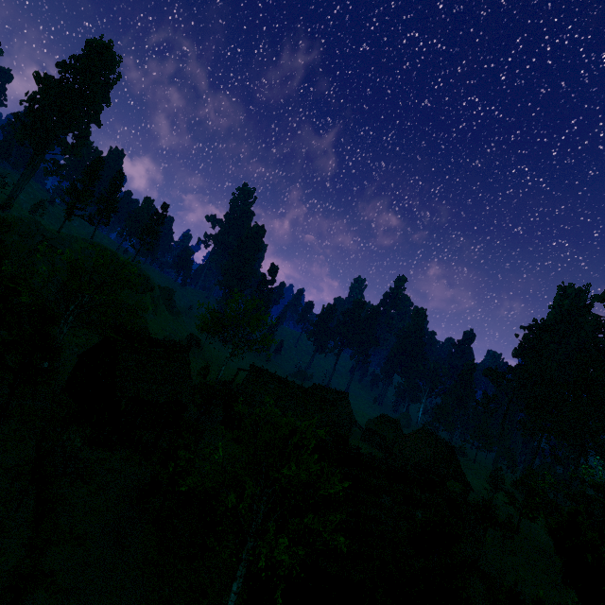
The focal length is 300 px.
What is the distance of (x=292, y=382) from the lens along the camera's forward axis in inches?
1639

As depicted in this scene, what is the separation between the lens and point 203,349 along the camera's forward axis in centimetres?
7388

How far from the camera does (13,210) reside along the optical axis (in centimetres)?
7388

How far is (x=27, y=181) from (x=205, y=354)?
52.5 m

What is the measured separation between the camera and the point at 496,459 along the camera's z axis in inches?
2559

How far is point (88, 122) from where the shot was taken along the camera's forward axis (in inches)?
2697

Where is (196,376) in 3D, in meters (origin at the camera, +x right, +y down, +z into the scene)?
(-18.34, 12.79, 52.16)

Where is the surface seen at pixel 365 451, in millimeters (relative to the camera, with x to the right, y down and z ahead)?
(11540, 27332, 55531)

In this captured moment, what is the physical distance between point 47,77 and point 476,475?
11894cm

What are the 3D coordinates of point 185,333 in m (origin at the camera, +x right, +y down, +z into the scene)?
(-29.50, 7.76, 76.44)

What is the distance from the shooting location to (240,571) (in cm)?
1345

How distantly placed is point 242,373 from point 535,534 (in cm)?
5805

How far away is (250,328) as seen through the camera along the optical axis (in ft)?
149

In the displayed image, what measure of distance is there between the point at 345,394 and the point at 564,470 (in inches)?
2274

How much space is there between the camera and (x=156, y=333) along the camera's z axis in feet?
204

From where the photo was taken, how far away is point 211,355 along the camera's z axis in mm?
72750
